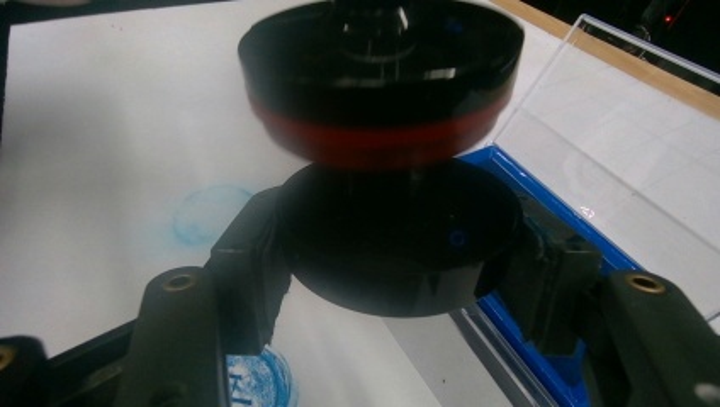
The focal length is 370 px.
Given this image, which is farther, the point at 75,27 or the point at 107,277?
the point at 75,27

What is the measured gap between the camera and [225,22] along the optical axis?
0.366 m

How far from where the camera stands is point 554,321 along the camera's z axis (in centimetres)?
7.7

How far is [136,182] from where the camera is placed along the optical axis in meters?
0.214

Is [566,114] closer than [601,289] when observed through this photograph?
No

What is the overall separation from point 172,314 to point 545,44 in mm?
441

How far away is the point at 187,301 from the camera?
6.4 cm

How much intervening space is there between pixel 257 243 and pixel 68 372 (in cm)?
3.7

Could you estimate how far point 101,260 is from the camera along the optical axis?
178 millimetres

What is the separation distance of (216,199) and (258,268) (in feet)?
0.492

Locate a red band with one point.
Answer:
[382, 141]

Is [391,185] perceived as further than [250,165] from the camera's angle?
No

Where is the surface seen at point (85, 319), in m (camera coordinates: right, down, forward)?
(-0.118, 0.050, 0.158)

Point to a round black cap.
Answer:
[399,243]

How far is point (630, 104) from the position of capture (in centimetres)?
31.6

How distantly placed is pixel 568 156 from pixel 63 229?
312 millimetres

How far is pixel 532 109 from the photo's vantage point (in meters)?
0.297

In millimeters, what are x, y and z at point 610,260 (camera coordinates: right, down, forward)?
(123, 27, 178)

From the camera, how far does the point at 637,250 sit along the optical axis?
0.206 metres
